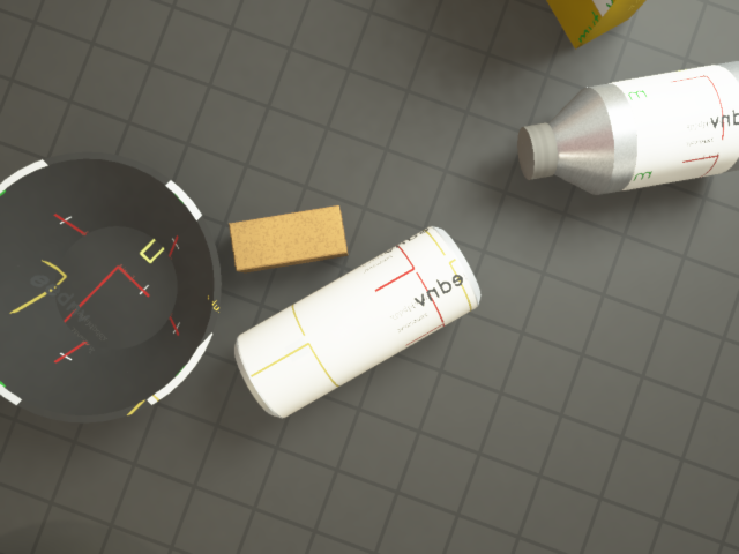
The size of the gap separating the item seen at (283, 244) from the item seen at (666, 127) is 0.11 metres.
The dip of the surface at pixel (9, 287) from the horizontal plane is 49°.
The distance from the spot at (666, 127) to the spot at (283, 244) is 0.21 metres.
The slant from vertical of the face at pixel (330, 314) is 65°.
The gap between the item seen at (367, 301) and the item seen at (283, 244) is 0.01 metres.
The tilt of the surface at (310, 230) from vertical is 90°.
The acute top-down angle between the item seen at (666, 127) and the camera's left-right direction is 10°.
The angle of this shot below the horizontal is 88°.
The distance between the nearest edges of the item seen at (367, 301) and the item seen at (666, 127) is 0.06 metres.
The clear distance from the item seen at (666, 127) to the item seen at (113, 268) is 0.18 metres.
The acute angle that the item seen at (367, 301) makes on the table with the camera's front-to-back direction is 62°.
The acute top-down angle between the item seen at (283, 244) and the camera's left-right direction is 9°.
